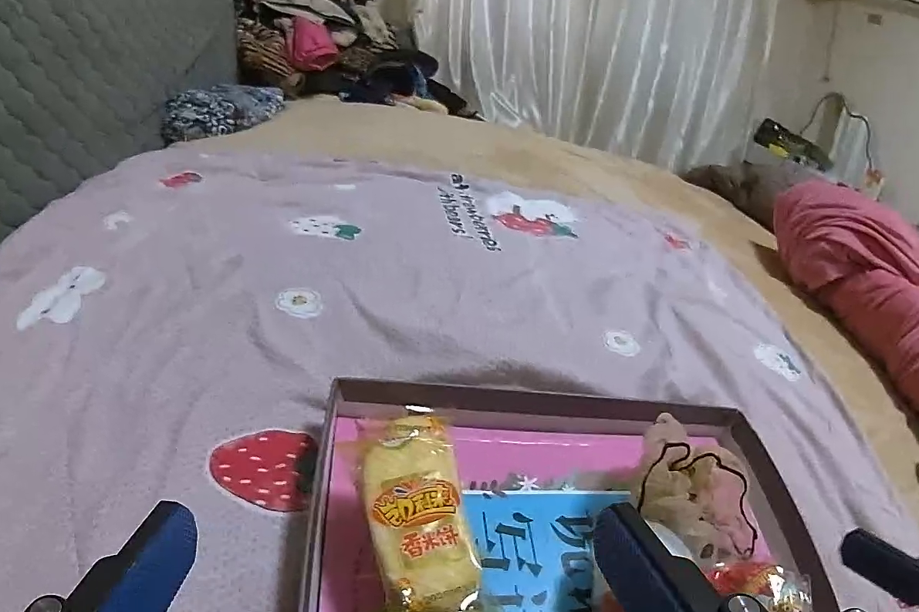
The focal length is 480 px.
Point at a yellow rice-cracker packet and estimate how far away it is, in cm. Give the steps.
Position in the image: (408, 471)
Edge pixels: (369, 527), (461, 507)
Apparent size = √((461 - 369)² + (527 - 507)²) = 94 px
Actual size ≈ 3.9 cm
Distance from the camera = focal length · actual size / apparent size = 480 · 3.9 / 94 = 19.9 cm
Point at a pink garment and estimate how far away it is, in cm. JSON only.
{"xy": [310, 46], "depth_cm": 122.4}
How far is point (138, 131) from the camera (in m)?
0.758
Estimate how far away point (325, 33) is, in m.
1.287
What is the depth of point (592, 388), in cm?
32.9
